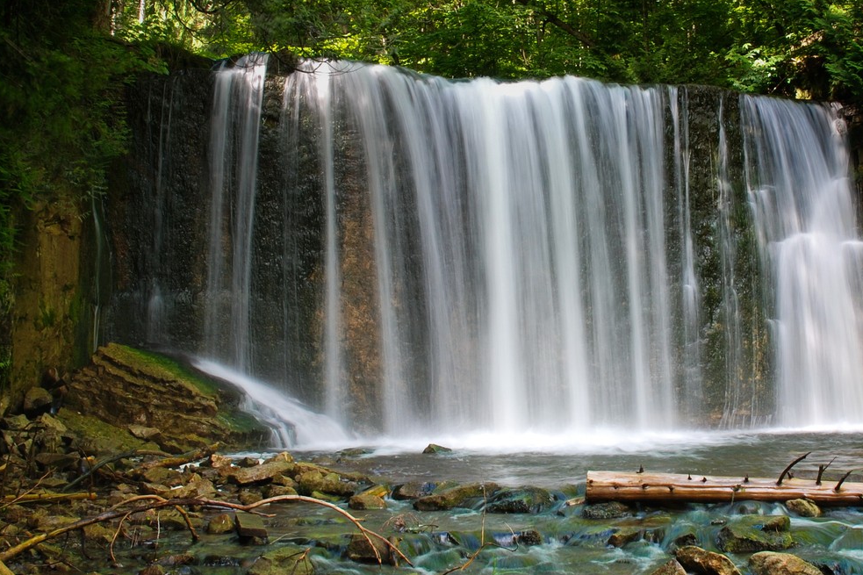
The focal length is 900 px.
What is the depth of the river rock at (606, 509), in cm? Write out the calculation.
Opposite edges: (581, 513), (629, 508)
True size ≈ 32.8 cm
Size in pixels = √((629 - 581)² + (513 - 508)²) = 48 px
Depth = focal length × true size / size in pixels = 900 × 32.8 / 48 = 615.0 cm
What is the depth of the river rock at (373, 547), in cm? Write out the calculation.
Opposite edges: (347, 546), (396, 560)
True size ≈ 29.5 cm
Size in pixels = √((396 - 347)² + (560 - 546)²) = 51 px
Depth = focal length × true size / size in pixels = 900 × 29.5 / 51 = 520.6 cm
